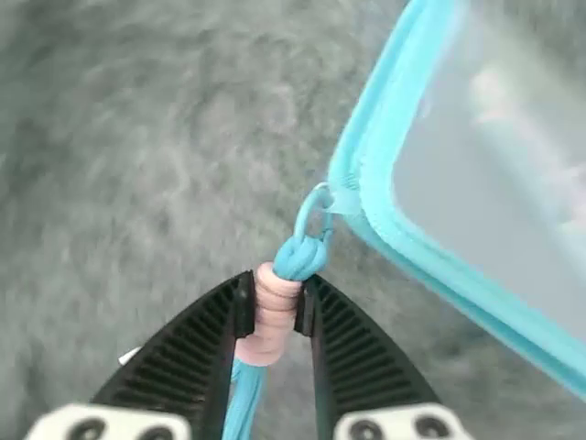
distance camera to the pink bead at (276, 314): 12.6 centimeters.
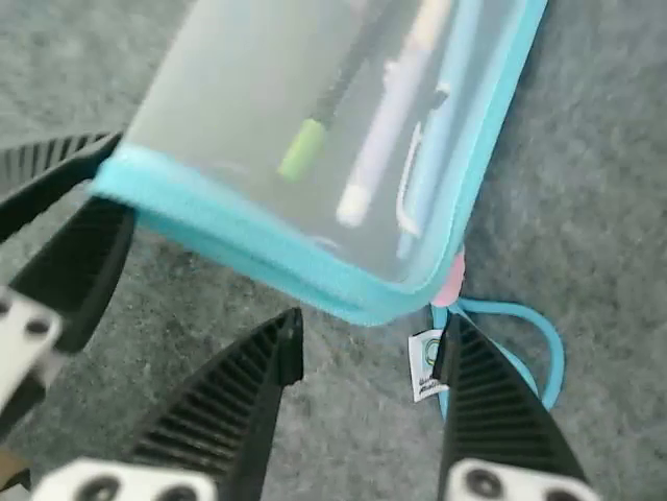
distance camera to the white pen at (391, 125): 20.3 centimeters.
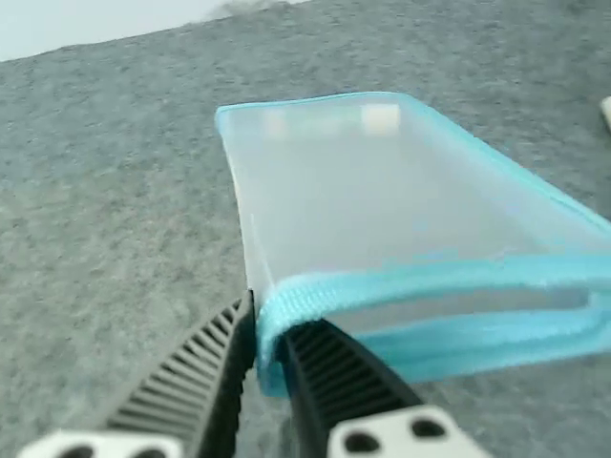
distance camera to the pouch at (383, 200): 22.8 centimeters.
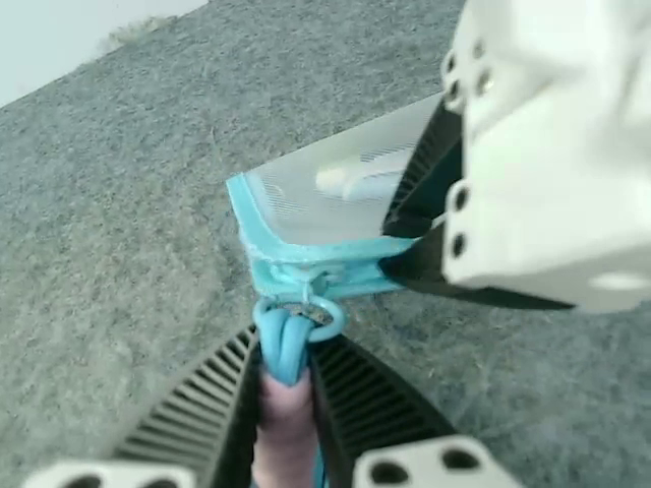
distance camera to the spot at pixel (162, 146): 32.0 centimeters.
